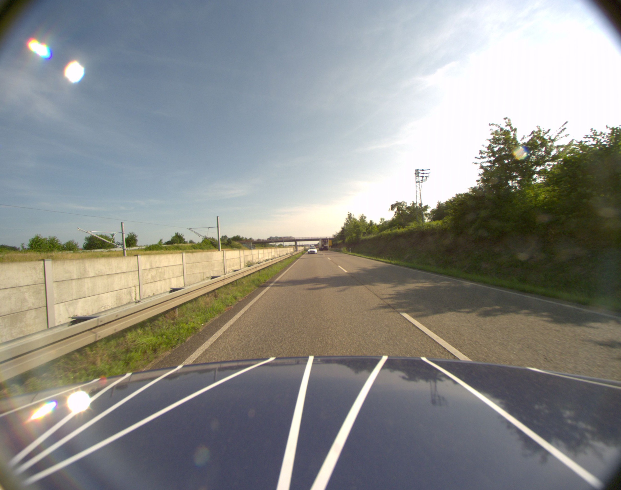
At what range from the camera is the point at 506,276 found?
9.23 metres

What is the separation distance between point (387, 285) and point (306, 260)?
16612 millimetres

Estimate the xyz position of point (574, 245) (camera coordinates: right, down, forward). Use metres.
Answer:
(10.52, -0.06, 8.74)

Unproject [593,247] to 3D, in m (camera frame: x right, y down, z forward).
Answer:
(10.48, 0.02, 8.10)

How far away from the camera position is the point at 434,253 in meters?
17.7

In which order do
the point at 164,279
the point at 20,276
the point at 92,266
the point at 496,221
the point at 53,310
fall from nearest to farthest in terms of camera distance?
the point at 20,276 → the point at 53,310 → the point at 92,266 → the point at 496,221 → the point at 164,279

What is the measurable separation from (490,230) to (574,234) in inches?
182

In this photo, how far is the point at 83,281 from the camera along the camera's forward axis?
1108 centimetres

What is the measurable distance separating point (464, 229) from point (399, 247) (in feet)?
34.9

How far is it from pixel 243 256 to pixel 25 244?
44.6 meters

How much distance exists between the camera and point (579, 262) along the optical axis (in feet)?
26.0

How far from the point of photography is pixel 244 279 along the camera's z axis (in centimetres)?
888

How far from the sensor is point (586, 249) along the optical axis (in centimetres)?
823

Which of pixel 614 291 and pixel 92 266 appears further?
pixel 92 266

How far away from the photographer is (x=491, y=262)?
11399 millimetres

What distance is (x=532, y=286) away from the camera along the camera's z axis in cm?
833

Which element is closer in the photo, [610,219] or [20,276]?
[610,219]

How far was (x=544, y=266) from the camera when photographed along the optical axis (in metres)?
8.78

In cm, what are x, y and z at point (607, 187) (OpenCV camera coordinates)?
(1052, -214, 774)

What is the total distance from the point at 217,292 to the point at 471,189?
17377mm

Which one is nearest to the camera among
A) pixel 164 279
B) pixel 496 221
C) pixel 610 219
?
pixel 610 219

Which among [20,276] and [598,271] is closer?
[598,271]

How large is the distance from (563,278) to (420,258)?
35.2 ft
